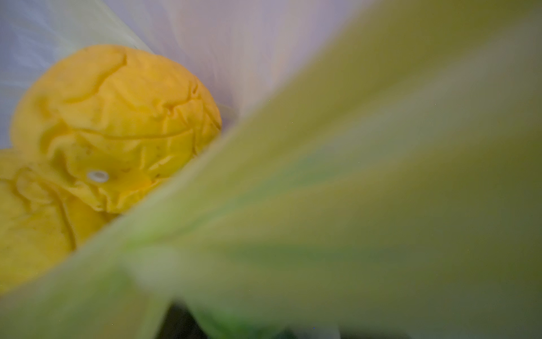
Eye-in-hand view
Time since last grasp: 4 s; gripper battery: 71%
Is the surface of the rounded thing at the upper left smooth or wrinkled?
Wrinkled
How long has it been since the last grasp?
4 s
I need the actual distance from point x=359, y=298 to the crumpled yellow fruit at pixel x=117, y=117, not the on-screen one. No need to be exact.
104 mm.
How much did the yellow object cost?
Can't tell from the photo
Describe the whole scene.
Rounded, wrinkled yellow shapes sit at the left against a pale, slightly purple background. A blurry yellow-green sheet-like surface, close to the camera, fills much of the right side. A bit of something green and some dark areas show at the bottom edge.
